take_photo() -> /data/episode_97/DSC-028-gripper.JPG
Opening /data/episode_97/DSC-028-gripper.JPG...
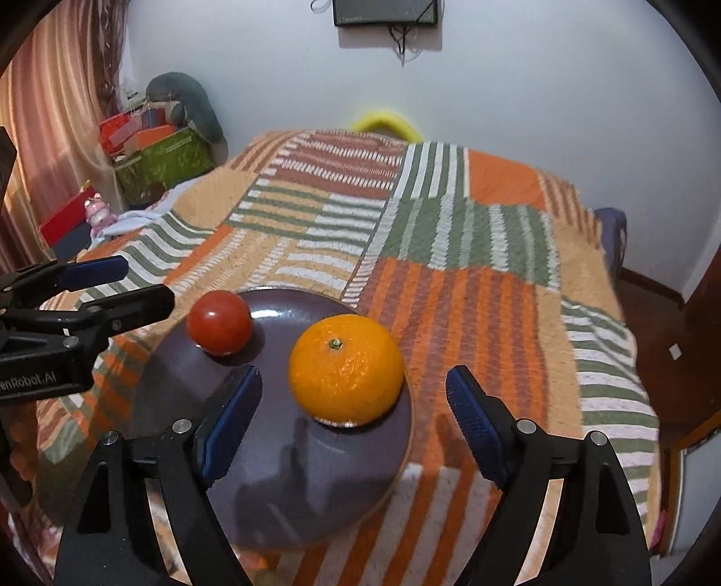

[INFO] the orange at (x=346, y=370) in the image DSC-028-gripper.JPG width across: 64 millimetres.
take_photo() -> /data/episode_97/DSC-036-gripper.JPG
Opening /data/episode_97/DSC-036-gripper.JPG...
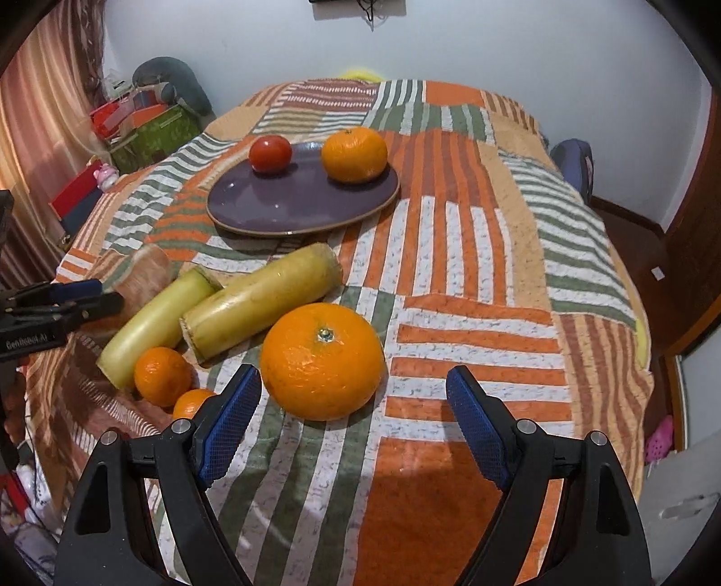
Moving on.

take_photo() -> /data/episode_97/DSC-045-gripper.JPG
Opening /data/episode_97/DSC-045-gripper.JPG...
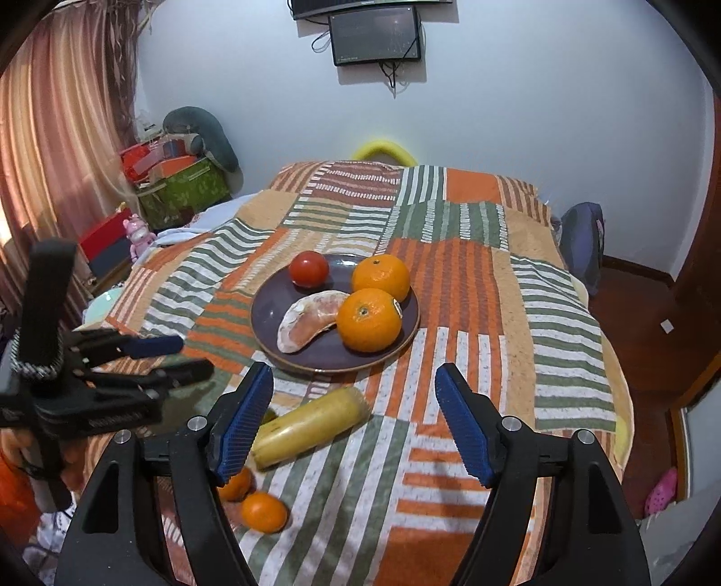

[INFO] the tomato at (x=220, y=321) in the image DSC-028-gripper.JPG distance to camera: 172 millimetres.
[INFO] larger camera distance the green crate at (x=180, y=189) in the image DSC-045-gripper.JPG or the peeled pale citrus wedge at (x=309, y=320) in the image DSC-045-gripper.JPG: The green crate.
